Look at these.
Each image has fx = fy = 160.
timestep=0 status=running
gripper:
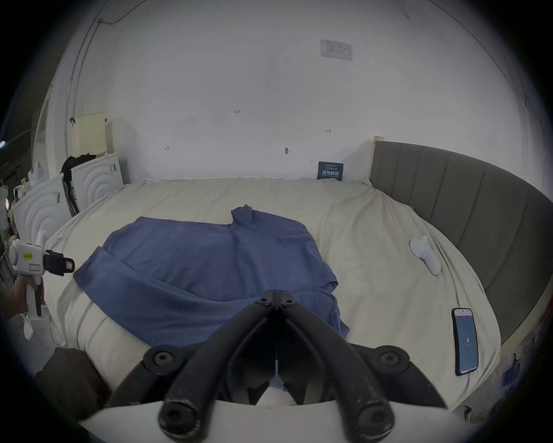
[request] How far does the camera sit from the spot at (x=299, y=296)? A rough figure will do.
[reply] Looks like 8 in.
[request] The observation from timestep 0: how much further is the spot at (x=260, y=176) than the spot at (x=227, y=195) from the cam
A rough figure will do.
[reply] Roughly 17 in.
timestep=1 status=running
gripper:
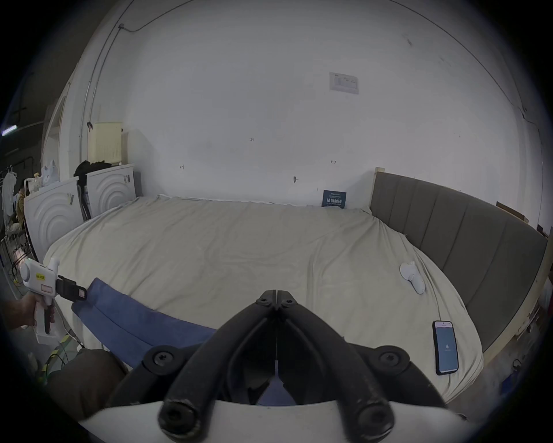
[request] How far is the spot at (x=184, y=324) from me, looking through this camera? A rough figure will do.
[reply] I'd estimate 10 in.
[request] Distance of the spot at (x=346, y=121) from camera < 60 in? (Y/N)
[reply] Y.
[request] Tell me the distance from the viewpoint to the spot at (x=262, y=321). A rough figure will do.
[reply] Its depth is about 3 in.
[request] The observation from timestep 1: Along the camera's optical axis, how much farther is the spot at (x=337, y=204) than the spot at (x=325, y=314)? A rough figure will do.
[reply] 35 in, approximately.
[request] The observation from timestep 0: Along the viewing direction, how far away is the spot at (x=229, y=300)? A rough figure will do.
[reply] It's about 10 in away.
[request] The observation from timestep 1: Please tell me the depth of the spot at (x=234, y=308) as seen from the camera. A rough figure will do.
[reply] It's 13 in away.
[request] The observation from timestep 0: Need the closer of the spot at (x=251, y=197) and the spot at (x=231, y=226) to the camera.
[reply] The spot at (x=231, y=226), it seems.
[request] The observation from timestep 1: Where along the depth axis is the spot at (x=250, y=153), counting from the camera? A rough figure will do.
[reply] 45 in.
